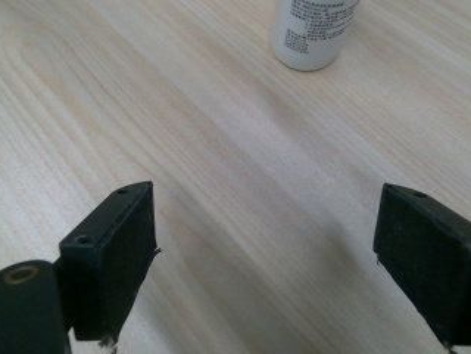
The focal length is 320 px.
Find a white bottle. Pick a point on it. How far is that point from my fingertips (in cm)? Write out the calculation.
Where the fingertips would meet: pixel (258, 195), depth ≈ 11.2 cm
White bottle: pixel (312, 28), depth ≈ 11.5 cm
Ahead = object depth - fingertip depth = 11.5 - 11.2 = 0.3 cm
Right of the fingertips ≈ 2.0 cm
Down from the fingertips ≈ -6.0 cm
Total distance = √(ahead² + right² + down²) = √(0.3² + 2.0² + (-6.0)²) = 6.3 cm
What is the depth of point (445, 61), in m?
0.140
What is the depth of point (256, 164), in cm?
12.6
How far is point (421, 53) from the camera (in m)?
0.141
